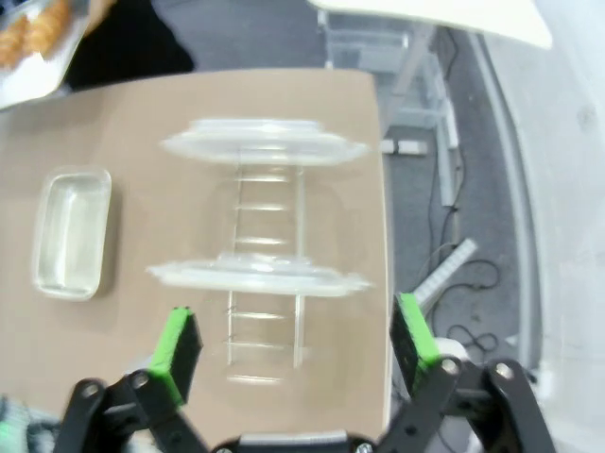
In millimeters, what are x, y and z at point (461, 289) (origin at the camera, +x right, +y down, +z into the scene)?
(687, 249, 1361)

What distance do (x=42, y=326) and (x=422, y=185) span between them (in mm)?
1444

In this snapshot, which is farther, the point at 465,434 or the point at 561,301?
the point at 465,434

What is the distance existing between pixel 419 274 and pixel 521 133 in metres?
0.896

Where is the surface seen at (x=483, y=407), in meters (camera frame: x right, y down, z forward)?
(0.053, 0.052, 0.082)

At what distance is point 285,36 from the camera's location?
1.601 m

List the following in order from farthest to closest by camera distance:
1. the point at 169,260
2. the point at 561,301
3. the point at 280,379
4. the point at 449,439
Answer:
1. the point at 449,439
2. the point at 561,301
3. the point at 169,260
4. the point at 280,379

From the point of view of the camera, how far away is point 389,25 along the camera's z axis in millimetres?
1609

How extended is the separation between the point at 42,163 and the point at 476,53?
2.086 metres

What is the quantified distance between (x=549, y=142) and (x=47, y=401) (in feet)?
6.023

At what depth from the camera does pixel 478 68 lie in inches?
63.41

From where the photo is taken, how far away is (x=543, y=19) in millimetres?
1050

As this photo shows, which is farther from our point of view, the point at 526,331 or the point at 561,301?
the point at 526,331

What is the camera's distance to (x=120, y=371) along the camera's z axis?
426 mm

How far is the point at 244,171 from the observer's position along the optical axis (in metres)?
0.487

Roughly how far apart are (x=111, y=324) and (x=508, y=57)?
6.520 feet

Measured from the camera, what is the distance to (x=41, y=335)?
431 mm

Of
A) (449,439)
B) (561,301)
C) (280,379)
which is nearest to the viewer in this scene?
(280,379)

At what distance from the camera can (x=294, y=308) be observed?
44.9cm

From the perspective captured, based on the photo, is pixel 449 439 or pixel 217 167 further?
pixel 449 439

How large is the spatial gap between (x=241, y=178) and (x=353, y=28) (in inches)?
61.11

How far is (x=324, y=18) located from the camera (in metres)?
1.512

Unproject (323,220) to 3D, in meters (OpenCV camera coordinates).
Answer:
(0.029, -0.016, 0.474)
